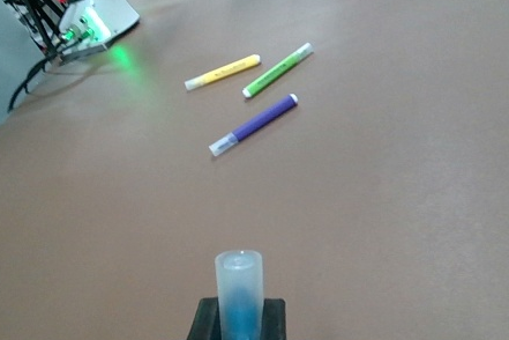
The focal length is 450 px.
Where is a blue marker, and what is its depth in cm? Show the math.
Pixel: (287, 103)
Endpoints: (211, 152), (296, 97)
Size in pixels = sqrt((296 - 211)**2 + (152 - 97)**2) = 101 px
Physical size ~ 13.1 cm
Distance = focal length * physical size / size in pixels = 450 * 13.1 / 101 = 58.4 cm
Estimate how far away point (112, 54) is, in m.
1.051
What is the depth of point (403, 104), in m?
0.512
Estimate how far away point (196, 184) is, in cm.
54.3
